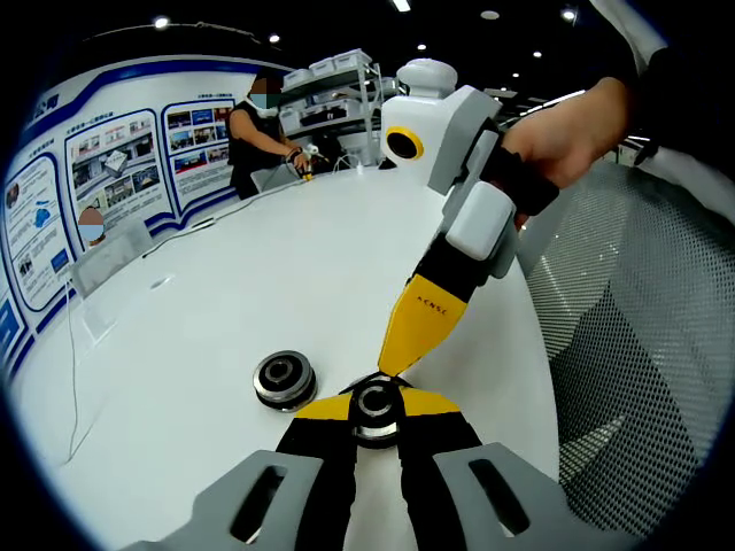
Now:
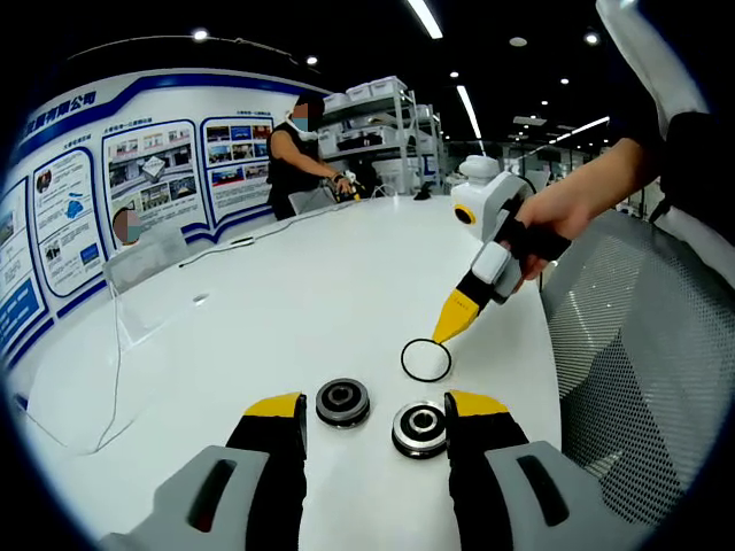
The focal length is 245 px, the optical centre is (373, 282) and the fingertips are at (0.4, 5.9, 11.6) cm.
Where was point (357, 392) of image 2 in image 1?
[298, 366]
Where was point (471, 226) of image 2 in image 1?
[416, 162]
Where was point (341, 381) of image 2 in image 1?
[281, 354]
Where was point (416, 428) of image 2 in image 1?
[367, 411]
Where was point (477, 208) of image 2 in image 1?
[430, 128]
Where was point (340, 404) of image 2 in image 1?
[279, 382]
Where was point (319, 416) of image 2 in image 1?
[259, 397]
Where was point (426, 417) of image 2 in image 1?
[379, 396]
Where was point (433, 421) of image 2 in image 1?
[387, 402]
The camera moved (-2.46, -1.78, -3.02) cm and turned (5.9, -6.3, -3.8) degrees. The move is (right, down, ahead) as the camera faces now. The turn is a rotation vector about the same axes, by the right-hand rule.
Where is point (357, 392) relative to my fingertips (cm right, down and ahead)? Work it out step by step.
Match in image 1: (298, 366)
Lens distortion: too large to triangulate
Depth ≈ 17.9 cm
Right of the camera ≈ -1.3 cm
Down from the camera ≈ 8.6 cm
Offset = (right, down, depth) - fingertips = (-1.3, 8.6, 17.9) - (0.4, 5.9, 11.6) = (-1.7, 2.7, 6.3) cm
Between the fingers? no
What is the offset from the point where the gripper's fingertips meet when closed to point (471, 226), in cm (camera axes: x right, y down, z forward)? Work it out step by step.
Match in image 1: (416, 162)
Lens distortion: too large to triangulate
Depth ≈ 24.7 cm
Right of the camera ≈ 10.6 cm
Down from the camera ≈ -6.1 cm
Offset = (right, down, depth) - fingertips = (10.6, -6.1, 24.7) - (0.4, 5.9, 11.6) = (10.2, -12.0, 13.1) cm
Between the fingers? no
